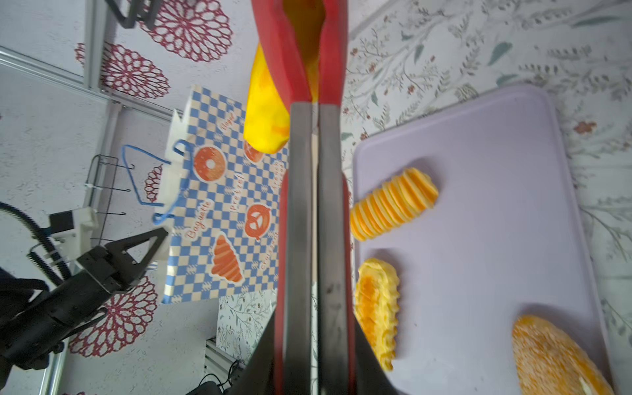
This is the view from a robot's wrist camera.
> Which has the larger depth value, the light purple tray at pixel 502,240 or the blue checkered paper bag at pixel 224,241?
blue checkered paper bag
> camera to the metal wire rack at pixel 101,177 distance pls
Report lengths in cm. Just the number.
64.0
